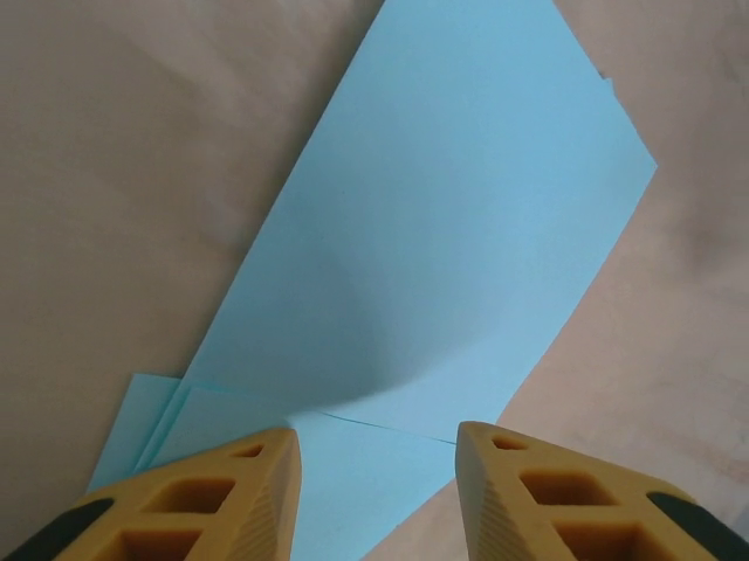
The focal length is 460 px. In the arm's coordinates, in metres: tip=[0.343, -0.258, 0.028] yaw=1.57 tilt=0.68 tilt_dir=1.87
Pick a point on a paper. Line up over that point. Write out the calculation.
Paper: at (368, 476)
Where the gripper would land: (342, 419)
Offset right in the picture ≈ 0.007 m
Offset up in the picture ≈ -0.019 m
Picture right, in the arm's axes = (cos(yaw), sin(yaw)) = (cos(1.57), sin(1.57)) = (0.001, 1.000)
Picture up, in the arm's axes = (-sin(yaw), cos(yaw)) = (-1.000, 0.001)
Move = offset right * picture right + offset up * picture up = 0.007 * (0.001, 1.000) + (-0.019) * (-1.000, 0.001) = (0.019, 0.007) m
Target = tip + move = (0.343, -0.258) + (0.019, 0.007) = (0.362, -0.251) m
Length of the move = sqrt(0.019^2 + 0.007^2) = 0.02025 m
Lined up to begin with (within 0.02 m)? 0.02025 >= 0.02, so no
